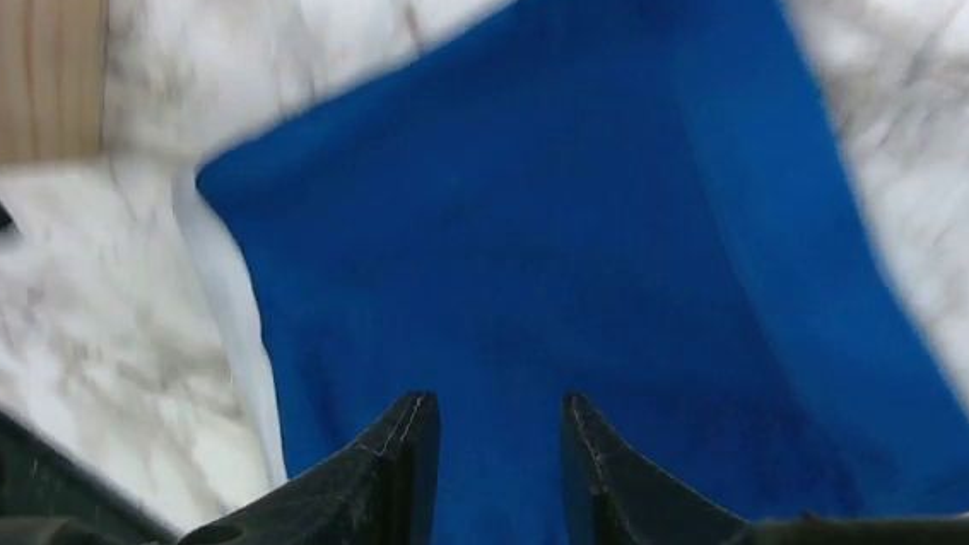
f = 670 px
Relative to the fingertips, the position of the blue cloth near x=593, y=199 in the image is higher.
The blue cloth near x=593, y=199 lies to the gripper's right.
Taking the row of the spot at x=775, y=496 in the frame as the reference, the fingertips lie above it.
